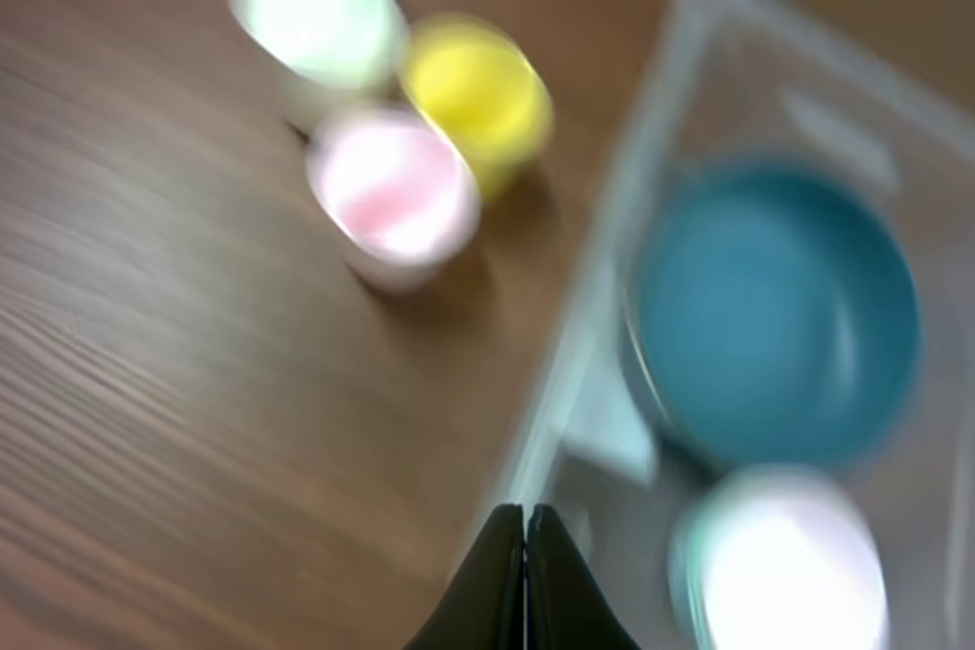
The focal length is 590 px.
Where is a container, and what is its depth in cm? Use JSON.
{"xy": [333, 42], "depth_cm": 31.7}
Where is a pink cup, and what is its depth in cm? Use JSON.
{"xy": [392, 183], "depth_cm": 34.9}
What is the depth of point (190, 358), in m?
0.32
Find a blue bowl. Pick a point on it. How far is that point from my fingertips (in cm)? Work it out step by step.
Where the fingertips would meet: at (526, 533), depth ≈ 9.5 cm
Blue bowl: at (773, 315), depth ≈ 40.7 cm
Forward = object depth - fingertip depth = 40.7 - 9.5 = 31.2 cm
Right of the fingertips ≈ 16.9 cm
Down from the fingertips ≈ -4.1 cm
Total distance = √(forward² + right² + down²) = √(31.2² + 16.9² + (-4.1)²) = 35.7 cm
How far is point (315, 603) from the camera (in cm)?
31.1
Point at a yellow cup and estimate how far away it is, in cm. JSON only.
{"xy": [472, 83], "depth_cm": 36.0}
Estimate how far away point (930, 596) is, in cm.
42.6
